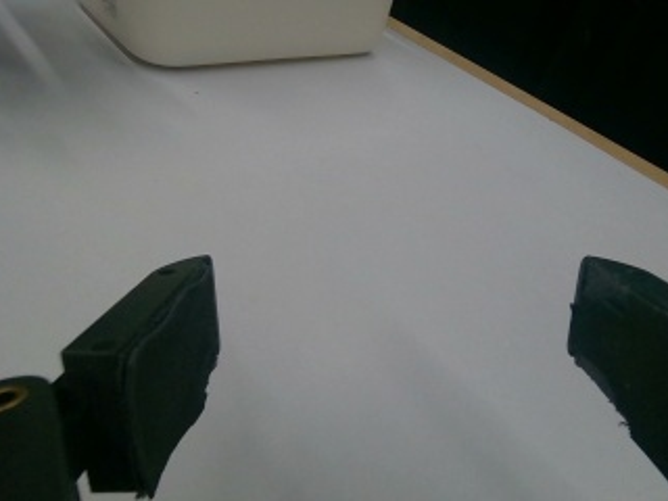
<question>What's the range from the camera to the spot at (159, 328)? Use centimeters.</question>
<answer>7.1 centimeters</answer>
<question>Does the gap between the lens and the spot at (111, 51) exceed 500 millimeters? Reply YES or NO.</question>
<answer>NO</answer>
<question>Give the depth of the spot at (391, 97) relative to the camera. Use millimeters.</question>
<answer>383 millimeters</answer>
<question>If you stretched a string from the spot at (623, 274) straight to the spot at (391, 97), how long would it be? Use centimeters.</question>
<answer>33.0 centimeters</answer>
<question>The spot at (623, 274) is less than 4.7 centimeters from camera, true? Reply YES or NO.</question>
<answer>NO</answer>
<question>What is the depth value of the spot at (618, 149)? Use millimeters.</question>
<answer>462 millimeters</answer>
